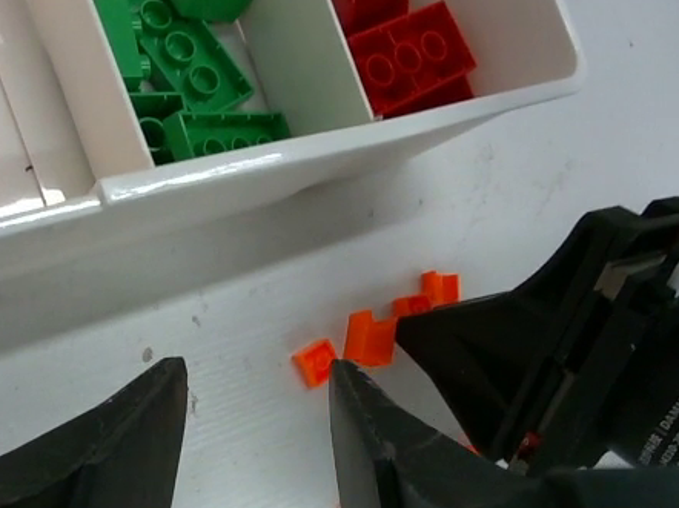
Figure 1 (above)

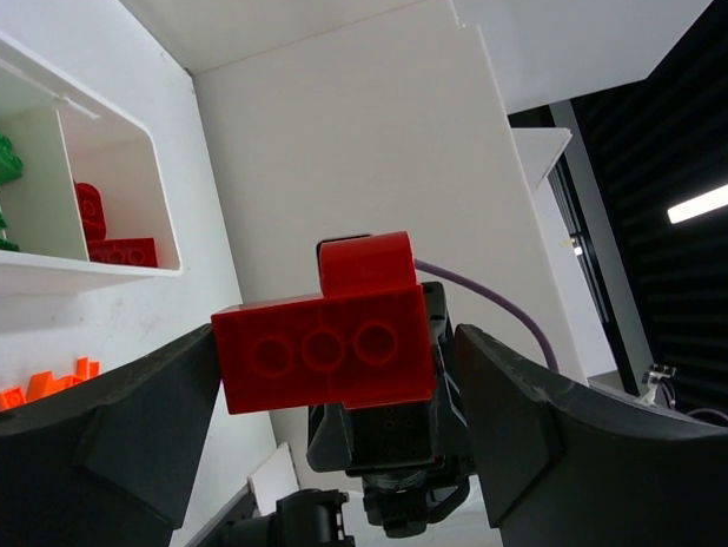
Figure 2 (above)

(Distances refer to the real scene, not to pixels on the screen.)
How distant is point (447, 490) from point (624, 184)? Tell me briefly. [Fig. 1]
0.387m
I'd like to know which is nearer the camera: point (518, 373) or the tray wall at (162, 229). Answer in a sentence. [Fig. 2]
Point (518, 373) is nearer.
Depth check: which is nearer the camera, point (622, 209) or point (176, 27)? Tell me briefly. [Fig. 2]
Looks like point (176, 27).
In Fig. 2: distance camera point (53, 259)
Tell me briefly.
Roughly 0.257m.
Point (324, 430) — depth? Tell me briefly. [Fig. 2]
0.196m.
